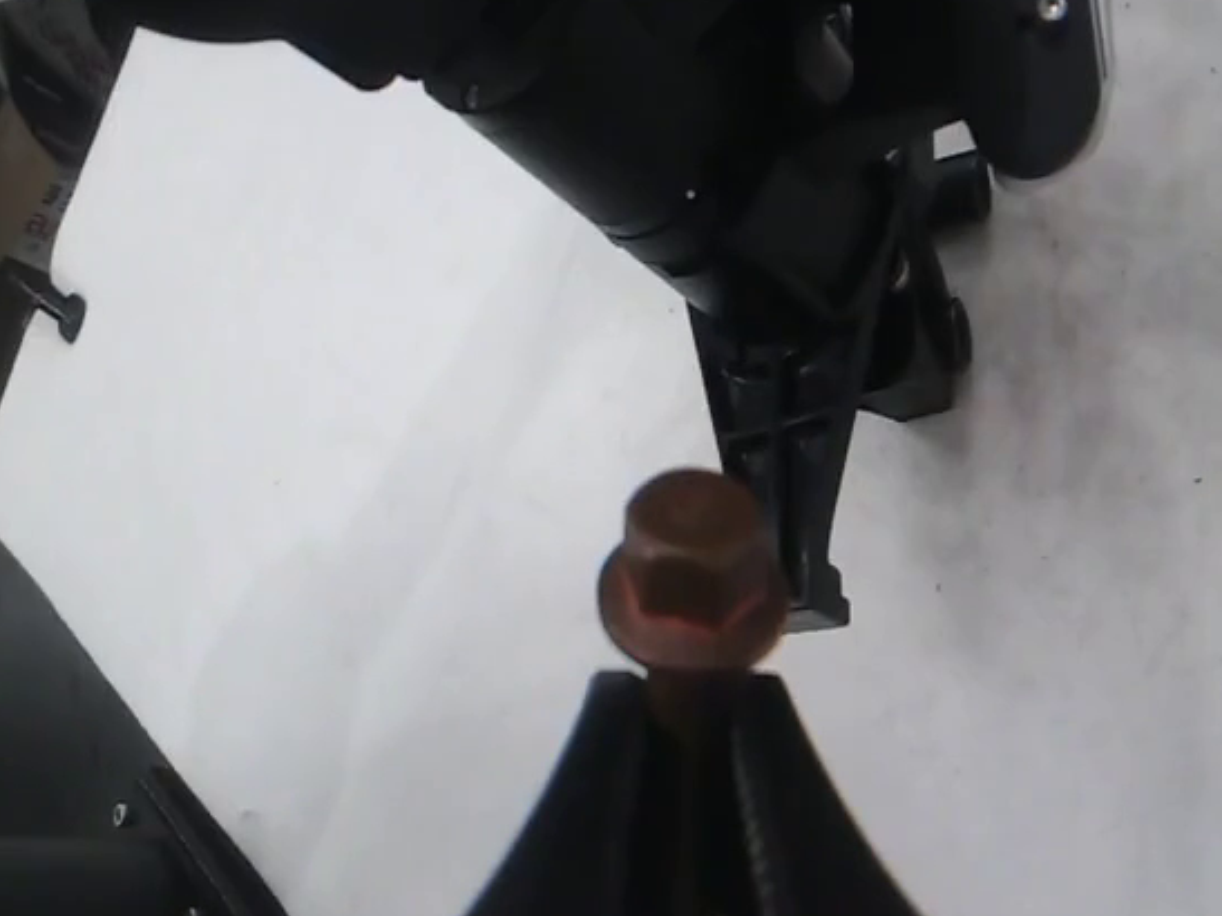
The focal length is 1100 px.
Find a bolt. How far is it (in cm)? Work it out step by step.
Location: (693, 570)
Edge pixels: (690, 673), (698, 470)
Apparent size = √((698 − 690)² + (673 − 470)²) = 203 px
Actual size ≈ 1.8 cm
Depth = focal length × actual size / apparent size = 1100 × 1.8 / 203 = 9.8 cm
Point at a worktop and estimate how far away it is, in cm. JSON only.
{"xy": [1185, 604], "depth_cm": 28.2}
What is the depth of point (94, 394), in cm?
57.1
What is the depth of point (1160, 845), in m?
0.273
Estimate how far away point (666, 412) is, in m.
0.382
